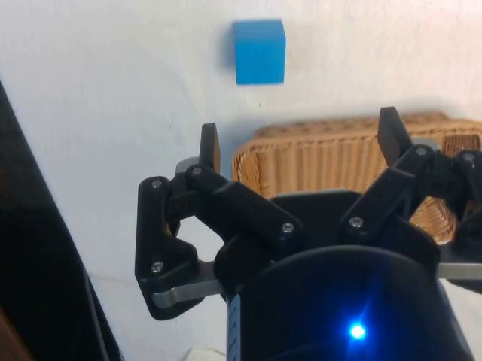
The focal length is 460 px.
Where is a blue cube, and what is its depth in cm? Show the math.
Pixel: (260, 39)
Opposite edges: (259, 20), (261, 83)
Apparent size = √((261 - 259)² + (83 - 20)²) = 63 px
Real size ≈ 6.5 cm
Depth = focal length × real size / apparent size = 460 × 6.5 / 63 = 47.5 cm
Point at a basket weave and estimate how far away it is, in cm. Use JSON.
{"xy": [312, 156], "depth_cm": 57.9}
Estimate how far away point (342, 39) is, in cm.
49.9
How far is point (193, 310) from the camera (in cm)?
80.0
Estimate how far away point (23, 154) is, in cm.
144.9
